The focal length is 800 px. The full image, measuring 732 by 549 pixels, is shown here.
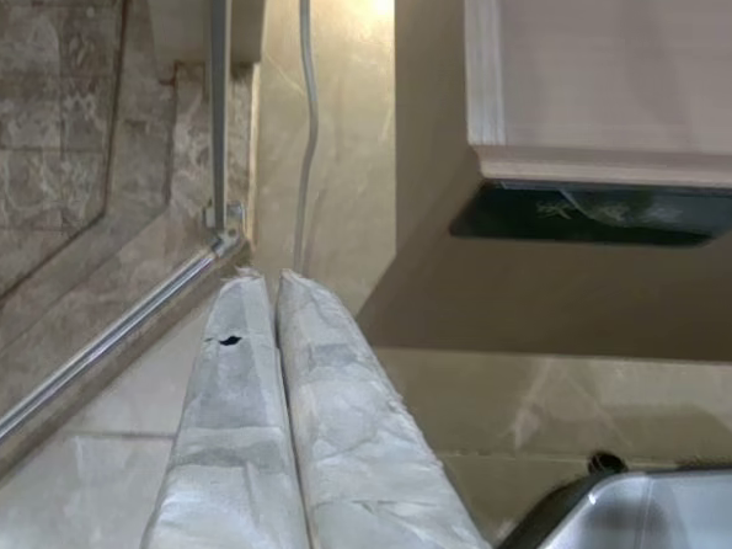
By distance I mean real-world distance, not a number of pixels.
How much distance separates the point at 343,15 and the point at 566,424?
14.7 cm

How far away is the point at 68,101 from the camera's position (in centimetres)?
25.3

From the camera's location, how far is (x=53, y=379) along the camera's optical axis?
22.7 cm

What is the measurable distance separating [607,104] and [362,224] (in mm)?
92

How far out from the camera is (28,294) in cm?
23.4

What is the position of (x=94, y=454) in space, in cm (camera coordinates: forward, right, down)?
(22.6, -8.1, 5.4)

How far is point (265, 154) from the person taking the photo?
25.8 cm

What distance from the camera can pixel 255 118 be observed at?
0.844 ft

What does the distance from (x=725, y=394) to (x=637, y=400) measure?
2.5 centimetres

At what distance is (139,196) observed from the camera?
24.9cm

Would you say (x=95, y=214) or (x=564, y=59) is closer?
(x=564, y=59)

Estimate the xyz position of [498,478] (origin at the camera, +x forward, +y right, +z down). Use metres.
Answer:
(0.240, 0.037, 0.059)

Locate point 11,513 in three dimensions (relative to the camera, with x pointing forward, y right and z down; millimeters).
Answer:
(217, -104, 70)

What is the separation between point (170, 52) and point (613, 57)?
134mm

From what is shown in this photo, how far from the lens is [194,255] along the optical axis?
0.24 metres

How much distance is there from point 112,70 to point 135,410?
0.11 meters

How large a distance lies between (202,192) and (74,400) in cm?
7.6

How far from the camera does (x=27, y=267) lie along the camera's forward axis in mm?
236

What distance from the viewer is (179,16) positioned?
9.34 inches

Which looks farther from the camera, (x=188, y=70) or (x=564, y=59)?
(x=188, y=70)

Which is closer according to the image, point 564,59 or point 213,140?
point 564,59
